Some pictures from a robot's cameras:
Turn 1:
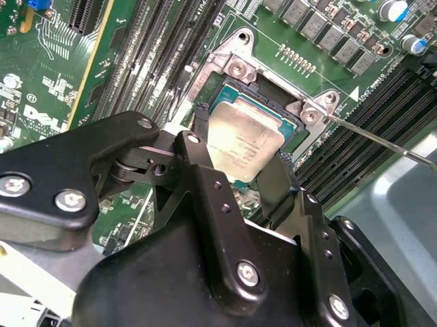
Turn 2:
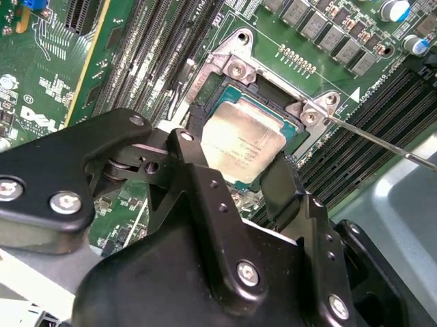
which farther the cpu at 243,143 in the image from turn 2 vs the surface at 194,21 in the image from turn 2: cpu at 243,143 in the image from turn 2
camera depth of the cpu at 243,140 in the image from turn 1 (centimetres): 14.6
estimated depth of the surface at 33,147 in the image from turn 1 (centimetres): 6.9
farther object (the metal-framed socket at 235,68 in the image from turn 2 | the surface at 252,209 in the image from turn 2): surface at 252,209 in the image from turn 2
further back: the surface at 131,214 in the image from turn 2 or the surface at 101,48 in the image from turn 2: surface at 131,214 in the image from turn 2
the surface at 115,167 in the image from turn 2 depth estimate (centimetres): 9.6
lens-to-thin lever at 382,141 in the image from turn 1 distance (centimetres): 10.9
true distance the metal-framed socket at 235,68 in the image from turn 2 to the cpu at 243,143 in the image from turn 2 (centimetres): 4.0
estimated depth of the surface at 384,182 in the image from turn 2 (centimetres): 16.7
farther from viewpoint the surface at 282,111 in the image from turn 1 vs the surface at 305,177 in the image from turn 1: surface at 305,177 in the image from turn 1
